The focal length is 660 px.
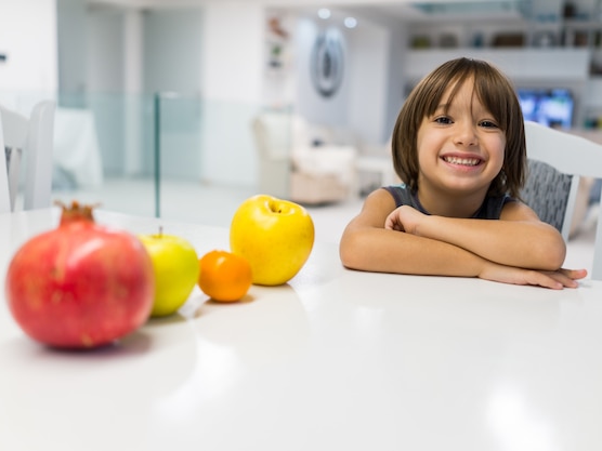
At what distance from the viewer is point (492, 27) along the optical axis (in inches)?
403

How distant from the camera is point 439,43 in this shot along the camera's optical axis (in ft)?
35.1

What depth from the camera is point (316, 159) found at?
6.24 m

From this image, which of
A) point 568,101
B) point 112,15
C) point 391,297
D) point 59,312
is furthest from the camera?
point 568,101

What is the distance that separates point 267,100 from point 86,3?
237cm

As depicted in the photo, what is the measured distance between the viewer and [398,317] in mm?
714

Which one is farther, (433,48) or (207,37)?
(433,48)

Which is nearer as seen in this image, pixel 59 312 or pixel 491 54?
pixel 59 312

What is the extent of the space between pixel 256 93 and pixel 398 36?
3618mm

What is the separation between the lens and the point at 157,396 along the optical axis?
0.48m

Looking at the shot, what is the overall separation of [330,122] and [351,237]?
9788 millimetres

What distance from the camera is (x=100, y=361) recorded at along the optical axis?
1.76ft

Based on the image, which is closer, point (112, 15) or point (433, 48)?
point (112, 15)

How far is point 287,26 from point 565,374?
333 inches

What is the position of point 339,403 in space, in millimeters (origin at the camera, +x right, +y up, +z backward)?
(28, -131, -482)

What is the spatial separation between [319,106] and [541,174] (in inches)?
349

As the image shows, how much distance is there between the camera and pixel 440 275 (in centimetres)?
93

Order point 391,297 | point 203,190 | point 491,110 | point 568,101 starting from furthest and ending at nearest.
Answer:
point 568,101 > point 203,190 > point 491,110 > point 391,297

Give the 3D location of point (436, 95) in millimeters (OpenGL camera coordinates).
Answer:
(232, 222, -1122)

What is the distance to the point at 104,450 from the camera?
40 cm

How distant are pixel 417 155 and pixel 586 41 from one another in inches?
361

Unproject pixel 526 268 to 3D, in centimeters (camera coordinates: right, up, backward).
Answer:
(33, -6, -94)

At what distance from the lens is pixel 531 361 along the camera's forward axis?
0.59 metres
